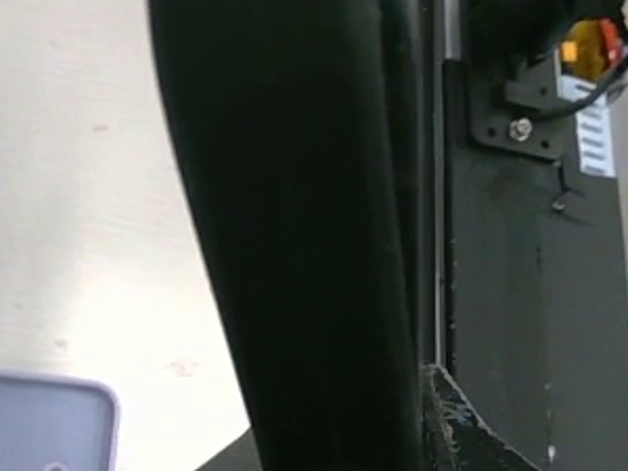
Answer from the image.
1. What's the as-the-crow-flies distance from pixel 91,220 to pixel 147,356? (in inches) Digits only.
2.9
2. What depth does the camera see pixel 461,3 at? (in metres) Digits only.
0.543
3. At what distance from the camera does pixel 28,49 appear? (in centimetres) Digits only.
44.3
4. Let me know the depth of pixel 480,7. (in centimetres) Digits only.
53.3
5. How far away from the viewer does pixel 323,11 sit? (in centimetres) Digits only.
5.2
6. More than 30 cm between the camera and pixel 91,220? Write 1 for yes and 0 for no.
1
